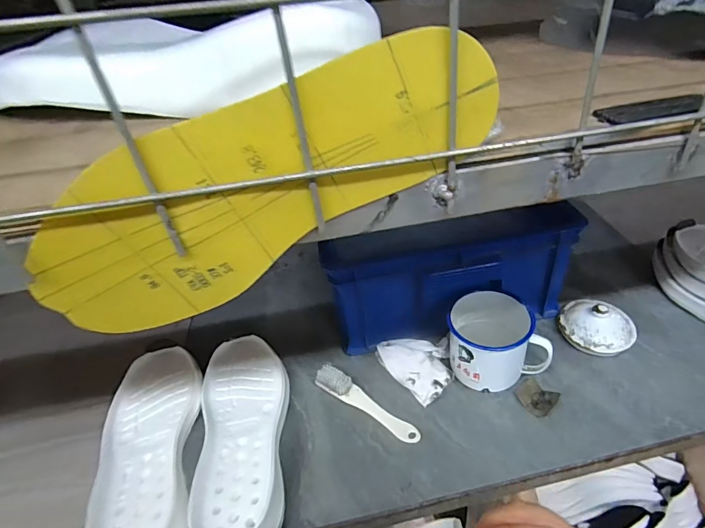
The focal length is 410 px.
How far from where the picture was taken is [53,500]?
0.552 m

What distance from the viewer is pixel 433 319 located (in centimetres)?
56.3

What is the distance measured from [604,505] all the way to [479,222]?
2.490 feet

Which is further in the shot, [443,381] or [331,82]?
[443,381]

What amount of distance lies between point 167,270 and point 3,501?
53.9 centimetres

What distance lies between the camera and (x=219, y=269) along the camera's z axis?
0.216 metres

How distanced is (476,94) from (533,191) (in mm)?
67

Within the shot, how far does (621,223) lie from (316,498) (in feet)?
2.678

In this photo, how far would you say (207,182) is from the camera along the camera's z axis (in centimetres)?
19.0

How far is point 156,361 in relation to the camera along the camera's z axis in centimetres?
61.7

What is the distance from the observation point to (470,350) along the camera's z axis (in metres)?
0.490

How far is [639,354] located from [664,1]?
44.5 centimetres

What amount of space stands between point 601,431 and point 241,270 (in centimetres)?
47.9

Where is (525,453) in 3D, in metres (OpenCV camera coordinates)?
(0.202, 0.220, 0.461)

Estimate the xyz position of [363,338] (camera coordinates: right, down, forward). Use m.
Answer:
(0.018, 0.107, 0.594)

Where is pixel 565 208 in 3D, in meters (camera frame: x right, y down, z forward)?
(0.271, -0.071, 0.498)

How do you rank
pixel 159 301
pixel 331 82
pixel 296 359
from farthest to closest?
pixel 296 359
pixel 159 301
pixel 331 82

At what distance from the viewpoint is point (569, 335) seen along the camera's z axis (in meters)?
0.562

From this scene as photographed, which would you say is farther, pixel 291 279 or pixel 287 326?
pixel 291 279

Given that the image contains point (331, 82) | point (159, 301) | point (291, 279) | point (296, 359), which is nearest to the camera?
point (331, 82)

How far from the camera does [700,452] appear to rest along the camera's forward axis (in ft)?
2.685

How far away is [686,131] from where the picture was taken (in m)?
0.204
